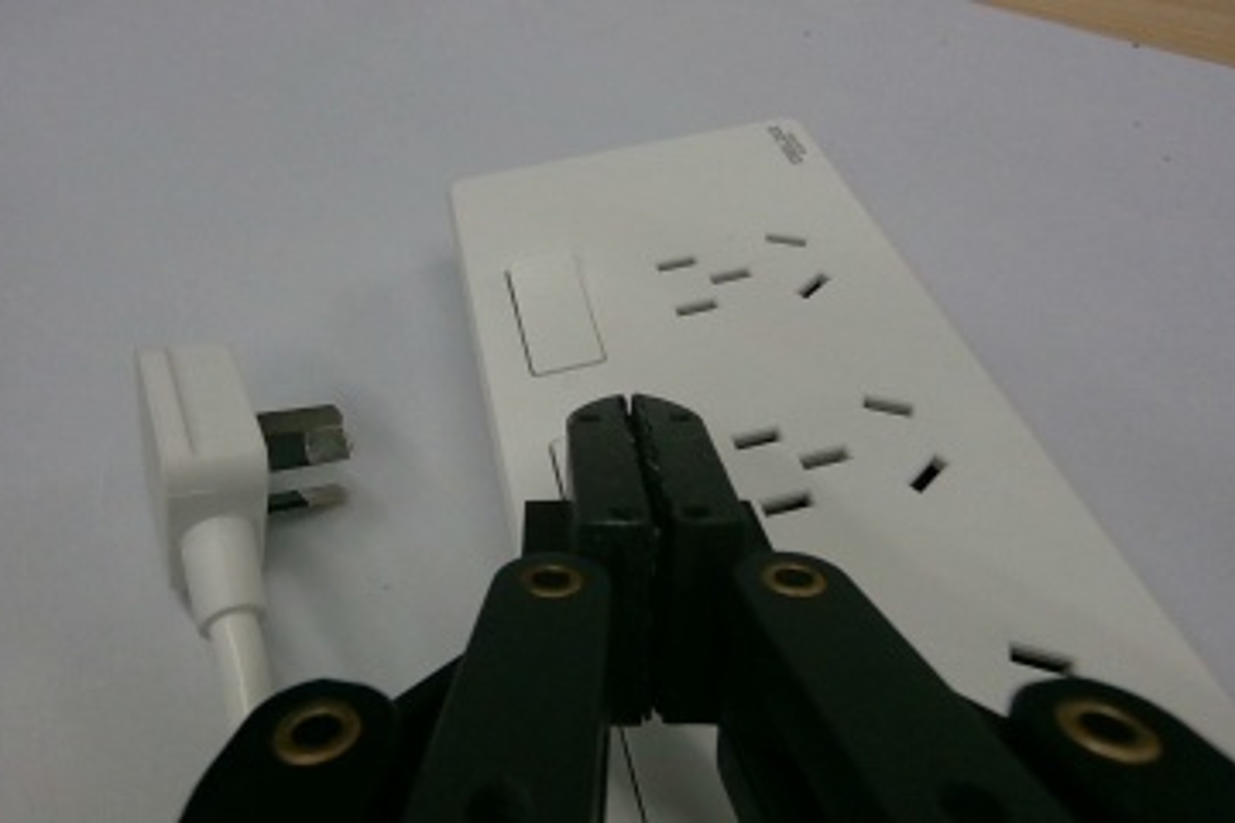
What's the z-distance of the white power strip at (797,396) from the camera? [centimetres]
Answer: The depth is 12.6 cm.
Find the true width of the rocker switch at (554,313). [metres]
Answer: 0.013 m or so.
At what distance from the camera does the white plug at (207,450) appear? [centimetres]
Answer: Roughly 11.7 cm from the viewpoint.
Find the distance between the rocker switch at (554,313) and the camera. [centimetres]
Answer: 14.1 cm.
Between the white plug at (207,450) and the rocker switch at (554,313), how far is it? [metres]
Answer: The distance is about 0.064 m.
